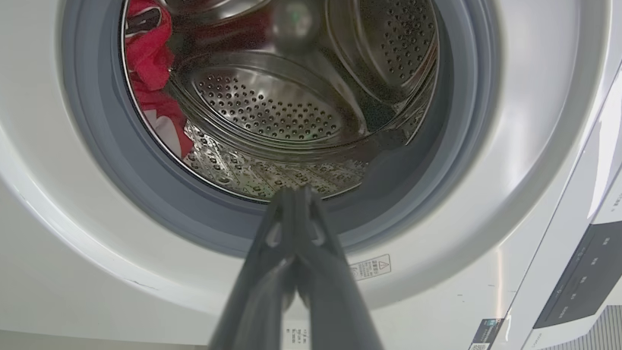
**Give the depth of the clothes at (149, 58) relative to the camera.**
43.6 cm

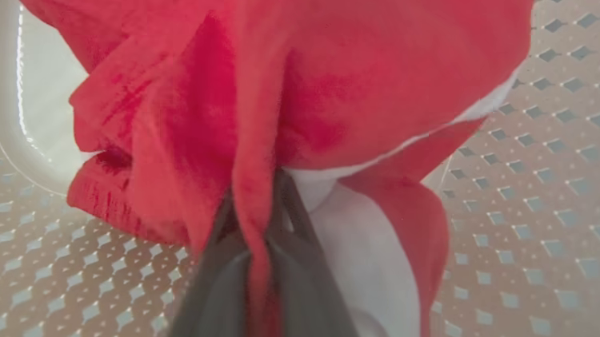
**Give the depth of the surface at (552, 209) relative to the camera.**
17.6 cm

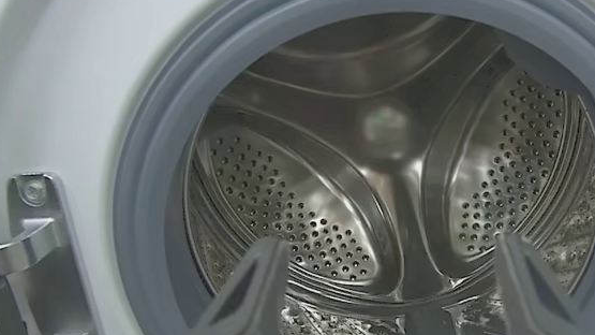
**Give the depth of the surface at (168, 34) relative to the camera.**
29.5 cm

